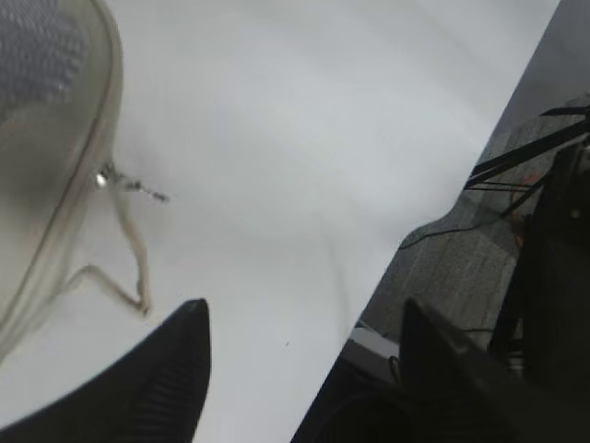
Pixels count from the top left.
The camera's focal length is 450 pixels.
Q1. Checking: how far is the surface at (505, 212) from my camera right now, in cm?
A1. 133.2 cm.

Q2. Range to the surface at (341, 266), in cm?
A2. 33.5 cm.

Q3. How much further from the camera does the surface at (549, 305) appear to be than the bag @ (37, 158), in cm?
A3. 23.9 cm.

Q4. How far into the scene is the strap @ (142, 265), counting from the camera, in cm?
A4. 28.7 cm.

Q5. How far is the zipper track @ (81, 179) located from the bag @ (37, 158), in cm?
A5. 1.5 cm.

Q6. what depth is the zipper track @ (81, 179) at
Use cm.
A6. 15.3 cm.

